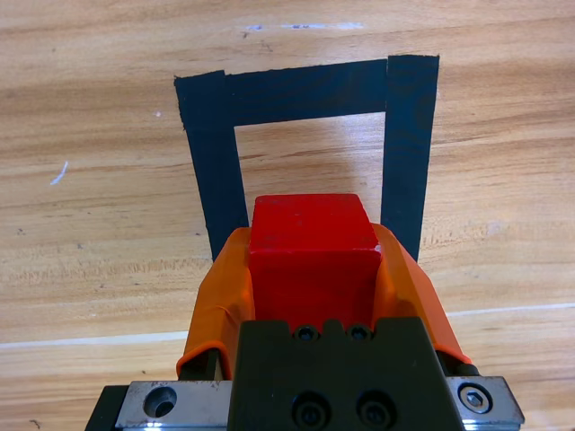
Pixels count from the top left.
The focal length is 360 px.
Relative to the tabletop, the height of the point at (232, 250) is 4.5 cm.
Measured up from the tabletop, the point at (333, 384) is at 10.4 cm.
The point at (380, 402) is 10.6 cm above the tabletop.
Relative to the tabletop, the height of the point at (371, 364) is 10.0 cm.
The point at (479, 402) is 10.2 cm above the tabletop.
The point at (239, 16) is 0.0 cm above the tabletop.
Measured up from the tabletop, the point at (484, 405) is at 10.3 cm.
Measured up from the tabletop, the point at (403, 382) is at 10.4 cm.
